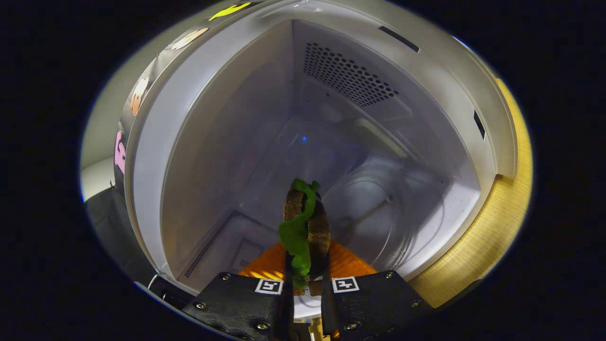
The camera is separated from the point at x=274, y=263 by 3.6 inches.
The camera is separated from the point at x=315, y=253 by 3.9 inches.
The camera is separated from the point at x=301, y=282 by 3.5 inches.
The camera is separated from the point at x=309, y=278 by 3.5 inches.
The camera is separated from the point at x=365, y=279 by 2.5 inches.
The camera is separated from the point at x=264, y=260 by 3.7 inches.
